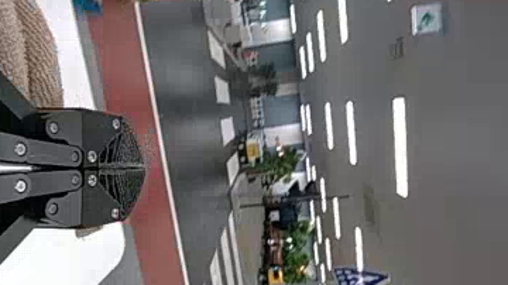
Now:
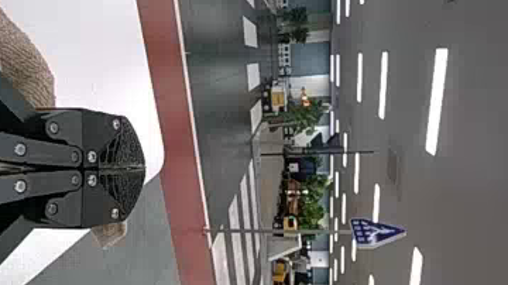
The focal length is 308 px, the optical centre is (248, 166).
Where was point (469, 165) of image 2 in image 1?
[439, 205]
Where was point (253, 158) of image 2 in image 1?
[233, 210]
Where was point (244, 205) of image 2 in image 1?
[226, 260]
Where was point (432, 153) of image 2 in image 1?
[403, 195]
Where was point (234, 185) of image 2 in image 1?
[215, 240]
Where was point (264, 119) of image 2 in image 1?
[241, 170]
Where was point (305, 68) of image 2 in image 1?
[277, 119]
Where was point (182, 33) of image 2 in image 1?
[155, 95]
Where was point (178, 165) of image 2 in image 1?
[154, 225]
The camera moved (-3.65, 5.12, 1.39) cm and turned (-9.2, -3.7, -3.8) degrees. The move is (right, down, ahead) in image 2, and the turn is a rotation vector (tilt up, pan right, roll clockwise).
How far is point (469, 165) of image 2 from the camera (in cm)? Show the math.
Same point in image 1: (439, 205)
Lens distortion: small
Corrected for the turn = (439, 205) rotated by (9.2, 3.7, 3.8) degrees = (464, 170)
Disparity in x = 464 − 469 = -5 px, too small to triangulate
Depth by eye ≈ 300.1 cm
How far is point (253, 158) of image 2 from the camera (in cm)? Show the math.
Same point in image 1: (233, 210)
Lens distortion: small
Corrected for the turn = (233, 210) rotated by (9.2, 3.7, 3.8) degrees = (252, 160)
Disparity in y = 160 − 158 = 2 px, too small to triangulate
Depth by eye ≈ 660.9 cm
